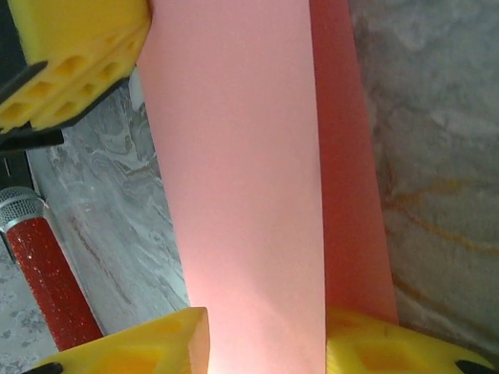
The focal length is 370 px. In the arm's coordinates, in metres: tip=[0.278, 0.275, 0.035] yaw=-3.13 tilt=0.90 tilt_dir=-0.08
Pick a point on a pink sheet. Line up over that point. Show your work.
Pink sheet: pixel (228, 70)
Where the gripper would land: (302, 296)
Offset right in the image ≈ -0.028 m
Offset up in the image ≈ 0.058 m
Image right, in the arm's axes = (cos(yaw), sin(yaw)) = (cos(-3.13), sin(-3.13)) = (-1.000, -0.012)
Image up, in the arm's axes = (-sin(yaw), cos(yaw)) = (0.012, -1.000)
Move = offset right × image right + offset up × image up = -0.028 × (-1.000, -0.012) + 0.058 × (0.012, -1.000) = (0.029, -0.058) m
Target = tip + move = (0.278, 0.275) + (0.029, -0.058) = (0.307, 0.217) m
Distance to move = √(0.029² + (-0.058)²) = 0.065 m
Lined up before moving (within 0.02 m)? 0.065 ≥ 0.02, so no
